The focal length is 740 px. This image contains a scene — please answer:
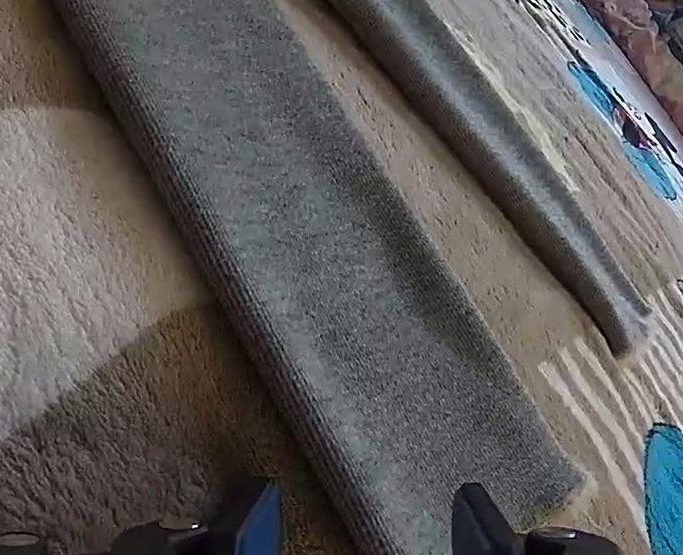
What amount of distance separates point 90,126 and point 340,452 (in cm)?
10.8

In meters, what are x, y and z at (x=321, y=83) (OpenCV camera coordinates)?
(-0.007, -0.070, 0.261)

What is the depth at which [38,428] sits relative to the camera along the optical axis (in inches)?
5.16

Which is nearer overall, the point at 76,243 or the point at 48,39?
the point at 76,243

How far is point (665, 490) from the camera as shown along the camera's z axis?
0.963ft

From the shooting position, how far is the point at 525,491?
0.20 meters

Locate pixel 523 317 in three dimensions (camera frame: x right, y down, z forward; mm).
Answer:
(73, 16, 291)

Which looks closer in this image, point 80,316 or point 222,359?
point 80,316

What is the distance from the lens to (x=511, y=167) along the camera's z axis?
0.35m

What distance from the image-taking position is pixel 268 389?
0.574ft

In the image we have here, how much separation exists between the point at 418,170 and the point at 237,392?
0.536ft

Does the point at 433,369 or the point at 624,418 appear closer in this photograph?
the point at 433,369

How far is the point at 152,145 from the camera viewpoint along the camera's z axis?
7.40 inches

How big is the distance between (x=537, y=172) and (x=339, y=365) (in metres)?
0.25

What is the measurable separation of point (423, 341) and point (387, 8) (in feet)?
0.67

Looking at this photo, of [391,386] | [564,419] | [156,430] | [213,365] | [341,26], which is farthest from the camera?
[341,26]

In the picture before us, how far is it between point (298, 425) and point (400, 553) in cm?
3.8

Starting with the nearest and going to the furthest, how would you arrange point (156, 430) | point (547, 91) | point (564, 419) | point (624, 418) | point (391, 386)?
1. point (156, 430)
2. point (391, 386)
3. point (564, 419)
4. point (624, 418)
5. point (547, 91)

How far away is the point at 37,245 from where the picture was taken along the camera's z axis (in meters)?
0.16

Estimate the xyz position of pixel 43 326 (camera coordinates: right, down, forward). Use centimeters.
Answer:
(-6.2, 1.0, 14.5)

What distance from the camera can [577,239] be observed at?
1.271ft

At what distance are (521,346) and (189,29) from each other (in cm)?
16.5

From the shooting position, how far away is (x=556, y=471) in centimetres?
21.6
